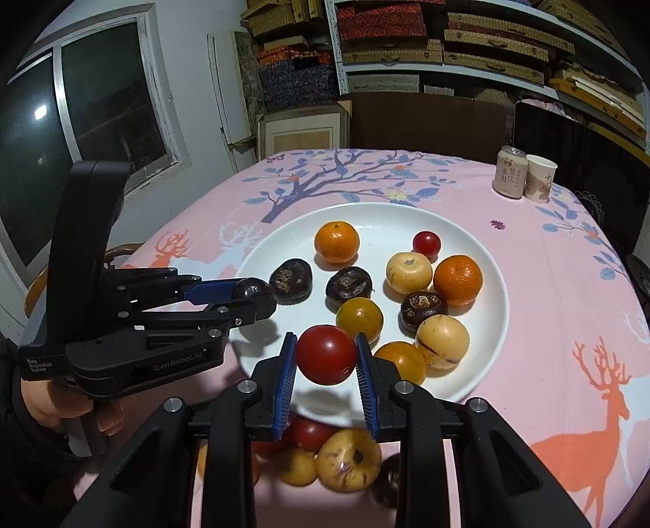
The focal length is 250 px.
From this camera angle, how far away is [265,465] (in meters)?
0.138

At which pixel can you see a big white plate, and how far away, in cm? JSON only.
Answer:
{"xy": [483, 365], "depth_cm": 13.9}

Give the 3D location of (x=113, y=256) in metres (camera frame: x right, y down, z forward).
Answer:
(-0.726, -0.071, 0.616)

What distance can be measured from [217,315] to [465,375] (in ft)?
0.543

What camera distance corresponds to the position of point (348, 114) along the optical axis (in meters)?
1.139

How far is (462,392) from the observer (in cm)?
12.9

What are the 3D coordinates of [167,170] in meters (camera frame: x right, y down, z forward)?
(-0.897, -0.602, 1.110)

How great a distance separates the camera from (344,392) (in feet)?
0.558

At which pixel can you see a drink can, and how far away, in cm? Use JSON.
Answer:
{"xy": [509, 172], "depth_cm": 33.5}

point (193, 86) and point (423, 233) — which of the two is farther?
point (193, 86)

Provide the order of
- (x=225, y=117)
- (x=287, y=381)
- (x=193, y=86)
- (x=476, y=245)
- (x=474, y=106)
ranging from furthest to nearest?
(x=225, y=117) > (x=193, y=86) > (x=474, y=106) > (x=476, y=245) > (x=287, y=381)

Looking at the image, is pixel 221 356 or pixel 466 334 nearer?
pixel 221 356

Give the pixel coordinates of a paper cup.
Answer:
[540,178]

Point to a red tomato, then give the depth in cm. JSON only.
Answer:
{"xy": [325, 354], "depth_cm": 10.5}

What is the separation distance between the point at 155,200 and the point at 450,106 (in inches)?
62.56

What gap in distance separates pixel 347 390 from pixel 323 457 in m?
0.060

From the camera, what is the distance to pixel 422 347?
0.158 m

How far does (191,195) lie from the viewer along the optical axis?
1256 mm

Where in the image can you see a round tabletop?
[569,309]

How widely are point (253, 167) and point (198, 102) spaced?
3.266 ft

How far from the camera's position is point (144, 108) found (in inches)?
33.83

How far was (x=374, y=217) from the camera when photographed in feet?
0.996
